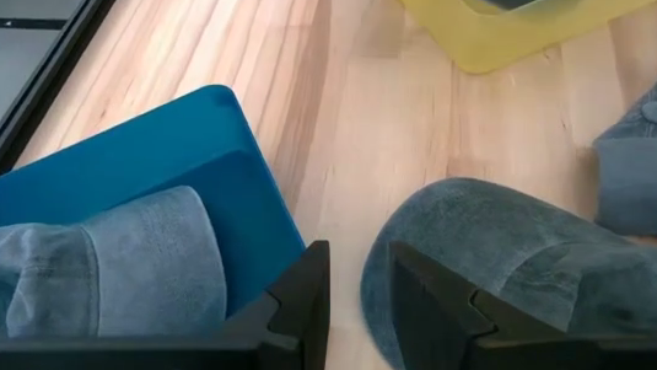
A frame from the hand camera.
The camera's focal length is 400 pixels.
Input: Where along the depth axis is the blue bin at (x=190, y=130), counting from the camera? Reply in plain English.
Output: The image puts the blue bin at (x=190, y=130) at a depth of 12 inches.
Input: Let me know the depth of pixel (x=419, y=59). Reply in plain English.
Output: As far as I can tell, pixel (x=419, y=59) is 15 inches from the camera.
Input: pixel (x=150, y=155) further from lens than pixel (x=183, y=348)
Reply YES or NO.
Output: YES
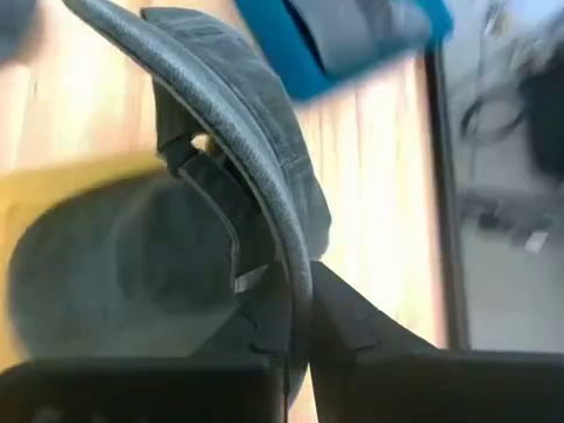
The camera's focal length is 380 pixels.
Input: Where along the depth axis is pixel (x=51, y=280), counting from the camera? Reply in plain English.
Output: The image puts pixel (x=51, y=280) at a depth of 11 inches.
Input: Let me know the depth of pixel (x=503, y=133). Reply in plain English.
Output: As far as I can tell, pixel (x=503, y=133) is 83 inches from the camera.
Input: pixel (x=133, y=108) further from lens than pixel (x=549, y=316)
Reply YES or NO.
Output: NO
